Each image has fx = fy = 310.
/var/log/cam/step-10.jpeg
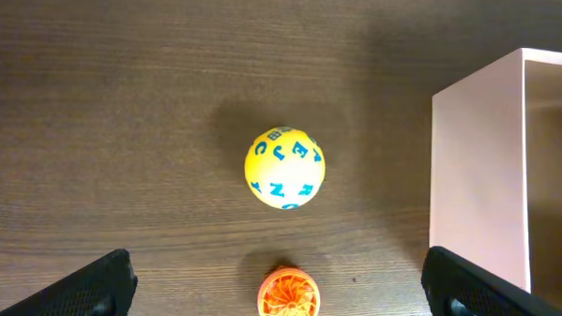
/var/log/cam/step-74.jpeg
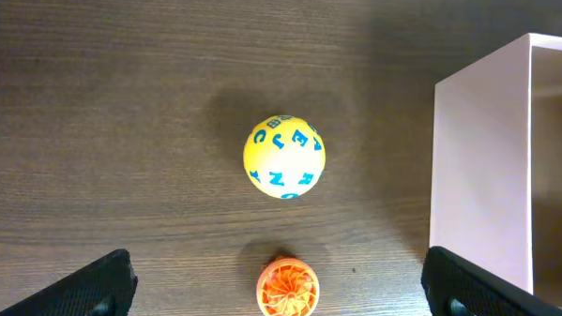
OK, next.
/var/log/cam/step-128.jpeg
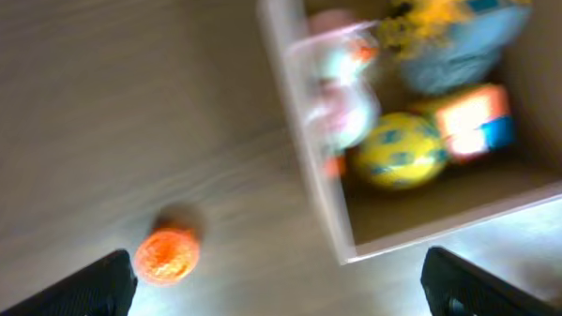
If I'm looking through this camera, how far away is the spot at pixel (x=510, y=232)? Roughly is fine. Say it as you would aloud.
thirteen inches
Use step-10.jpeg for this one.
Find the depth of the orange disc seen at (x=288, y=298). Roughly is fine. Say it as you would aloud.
ten inches
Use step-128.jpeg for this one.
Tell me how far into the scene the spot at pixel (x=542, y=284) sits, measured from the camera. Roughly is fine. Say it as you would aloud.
fourteen inches
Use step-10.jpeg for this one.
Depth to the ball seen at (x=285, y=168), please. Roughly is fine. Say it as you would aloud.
nine inches
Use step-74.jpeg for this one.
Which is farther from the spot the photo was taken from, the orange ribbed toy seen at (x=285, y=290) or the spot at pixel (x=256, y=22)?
the spot at pixel (x=256, y=22)
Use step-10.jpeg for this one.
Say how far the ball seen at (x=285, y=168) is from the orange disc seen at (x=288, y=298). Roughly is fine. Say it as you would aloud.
four inches
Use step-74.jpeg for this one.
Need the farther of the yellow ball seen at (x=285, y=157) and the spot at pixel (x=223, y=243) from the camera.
the spot at pixel (x=223, y=243)
